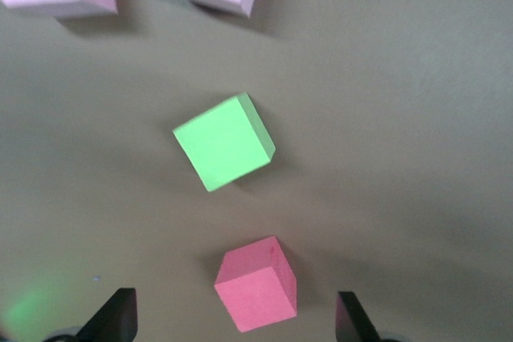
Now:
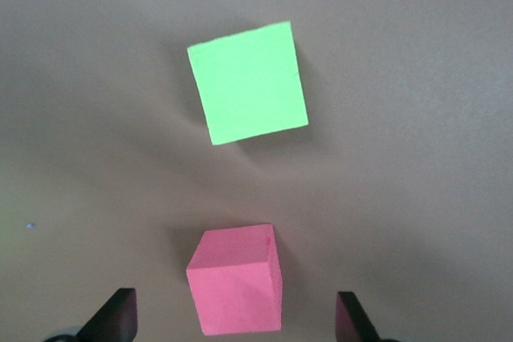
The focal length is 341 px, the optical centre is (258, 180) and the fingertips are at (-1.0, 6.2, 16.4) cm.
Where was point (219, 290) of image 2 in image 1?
[242, 295]
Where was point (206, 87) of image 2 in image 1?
[192, 154]
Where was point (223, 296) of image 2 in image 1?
[247, 299]
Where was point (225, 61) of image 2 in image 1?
[200, 134]
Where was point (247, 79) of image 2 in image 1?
[218, 142]
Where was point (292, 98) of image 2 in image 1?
[253, 146]
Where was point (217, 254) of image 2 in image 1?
[235, 268]
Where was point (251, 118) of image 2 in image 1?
[229, 167]
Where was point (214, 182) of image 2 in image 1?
[222, 214]
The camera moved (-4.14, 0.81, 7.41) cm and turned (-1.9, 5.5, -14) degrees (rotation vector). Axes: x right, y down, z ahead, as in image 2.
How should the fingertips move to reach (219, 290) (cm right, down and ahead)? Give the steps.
Match in image 1: (242, 295)
Lens distortion: small
Without the rotation = (242, 295) rotated by (1.9, -5.5, 14) degrees = (183, 273)
Shift in x = 183 − 219 = -36 px
Pixels from centre = 183 − 258 = -75 px
Depth = (focal length × move right − pixels from centre × move ahead) ÷ shift = (341 × (-4.14) − (-75) × 7.41) ÷ (-36) = (-1411.74 − (-555.75)) ÷ (-36) = -855.99 ÷ (-36) = 23.8 cm
Right of the camera = (x − centre x) × depth ÷ focal length = (219 − 258) × 23.8 ÷ 341 = -2.7 cm
Down from the camera = (y − centre y) × depth ÷ focal length = (290 − 180) × 23.8 ÷ 341 = 7.7 cm
Offset = (right, down, depth) − fingertips = (-2.7, 7.7, 23.8) − (-1.0, 6.2, 16.4) = (-1.7, 1.5, 7.4) cm
Is that point where the fingertips would close? no
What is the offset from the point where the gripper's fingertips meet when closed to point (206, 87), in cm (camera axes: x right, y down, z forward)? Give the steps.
Match in image 1: (192, 154)
Lens distortion: small
Without the rotation = (192, 154) rotated by (1.9, -5.5, 14) degrees = (167, 122)
Shift in x = 167 − 206 = -39 px
Pixels from centre = 167 − 258 = -91 px
Depth = (focal length × move right − pixels from centre × move ahead) ÷ shift = (341 × (-4.14) − (-91) × 7.41) ÷ (-39) = (-1411.74 − (-674.31)) ÷ (-39) = -737.43 ÷ (-39) = 18.9 cm
Right of the camera = (x − centre x) × depth ÷ focal length = (206 − 258) × 18.9 ÷ 341 = -2.9 cm
Down from the camera = (y − centre y) × depth ÷ focal length = (87 − 180) × 18.9 ÷ 341 = -5.2 cm
Offset = (right, down, depth) − fingertips = (-2.9, -5.2, 18.9) − (-1.0, 6.2, 16.4) = (-1.9, -11.4, 2.5) cm
Is that point where the fingertips would close? no
